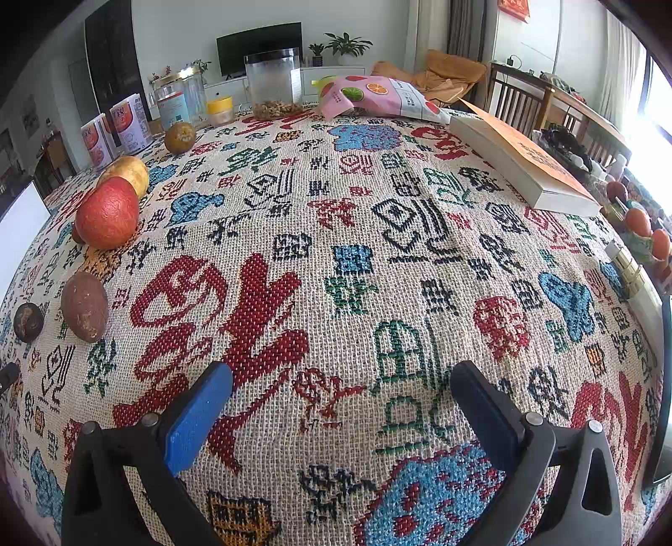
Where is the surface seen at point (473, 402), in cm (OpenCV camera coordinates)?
(5.1, 4.3, 8.2)

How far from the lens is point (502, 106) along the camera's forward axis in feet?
4.293

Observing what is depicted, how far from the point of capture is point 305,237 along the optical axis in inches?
6.39

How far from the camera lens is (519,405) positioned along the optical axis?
0.095 meters

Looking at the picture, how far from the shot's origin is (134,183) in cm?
18.8

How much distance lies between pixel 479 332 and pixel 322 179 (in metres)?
0.170

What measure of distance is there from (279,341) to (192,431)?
0.203ft

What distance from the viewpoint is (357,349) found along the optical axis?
119 mm

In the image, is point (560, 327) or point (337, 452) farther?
point (560, 327)

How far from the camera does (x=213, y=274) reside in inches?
5.80

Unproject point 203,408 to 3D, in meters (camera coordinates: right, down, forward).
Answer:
(-0.050, 0.044, 0.078)

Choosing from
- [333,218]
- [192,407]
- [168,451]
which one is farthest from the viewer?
[333,218]

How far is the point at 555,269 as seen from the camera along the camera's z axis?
14.7 centimetres

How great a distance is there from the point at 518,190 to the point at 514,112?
74.64 inches

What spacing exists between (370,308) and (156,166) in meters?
0.352

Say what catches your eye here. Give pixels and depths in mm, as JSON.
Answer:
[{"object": "patterned bench cloth", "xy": [336, 235], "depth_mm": 161}]

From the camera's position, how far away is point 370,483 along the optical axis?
0.082m

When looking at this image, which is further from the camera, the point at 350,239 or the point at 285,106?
the point at 285,106
